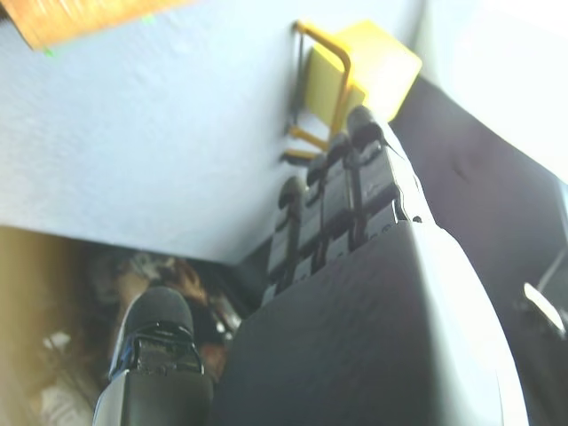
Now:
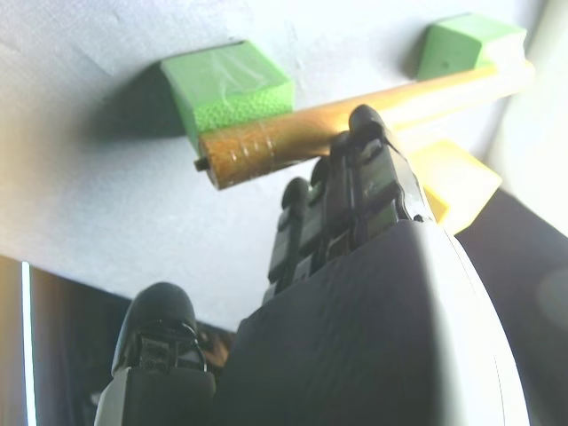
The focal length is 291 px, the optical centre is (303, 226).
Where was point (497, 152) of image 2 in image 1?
[423, 37]
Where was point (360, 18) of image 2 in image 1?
out of view
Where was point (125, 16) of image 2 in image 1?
out of view
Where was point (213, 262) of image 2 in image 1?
[110, 176]
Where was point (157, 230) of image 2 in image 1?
[17, 138]
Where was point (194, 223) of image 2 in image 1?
[66, 126]
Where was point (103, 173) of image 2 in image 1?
out of view
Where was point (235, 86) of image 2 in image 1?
out of view
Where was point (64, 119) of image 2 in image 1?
out of view
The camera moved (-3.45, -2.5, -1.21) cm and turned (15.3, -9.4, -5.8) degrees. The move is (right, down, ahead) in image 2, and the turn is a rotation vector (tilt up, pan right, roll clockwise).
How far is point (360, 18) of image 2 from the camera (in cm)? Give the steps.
In image 1: out of view, so can't triangulate
Estimated depth ≈ 23.0 cm
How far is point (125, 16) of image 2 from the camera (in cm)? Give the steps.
In image 1: out of view, so can't triangulate
Estimated depth ≈ 15.8 cm
